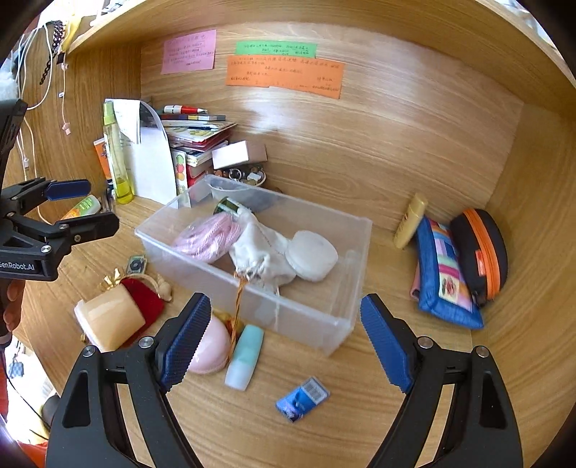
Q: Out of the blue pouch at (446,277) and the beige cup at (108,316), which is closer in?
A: The beige cup.
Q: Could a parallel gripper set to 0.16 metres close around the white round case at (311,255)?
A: Yep.
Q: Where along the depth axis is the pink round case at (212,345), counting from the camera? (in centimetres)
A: 17.5 centimetres.
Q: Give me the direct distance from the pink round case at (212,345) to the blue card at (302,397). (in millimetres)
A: 100 millimetres.
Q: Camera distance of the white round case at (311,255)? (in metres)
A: 0.274 metres.
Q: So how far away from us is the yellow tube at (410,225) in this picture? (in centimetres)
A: 32.3 centimetres.
